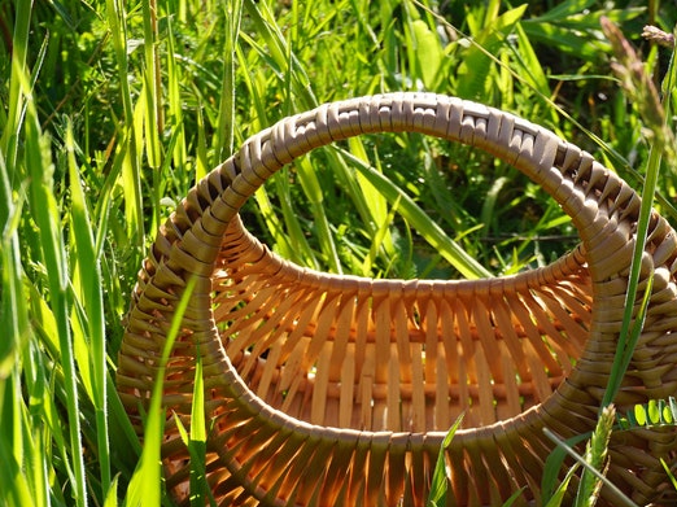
[request] How wide should I open the fingers to get around the green grass blade at x=420, y=222 (metres)?
[reply] 0.009 m.
[request] Which would the camera see as farther away: the basket handle or the green grass blade at x=420, y=222?
[reply] The green grass blade.
[request] Can you estimate how far the green grass blade at x=420, y=222 is from the basket handle at x=424, y=116 (metres)?
[reply] 0.159 m.
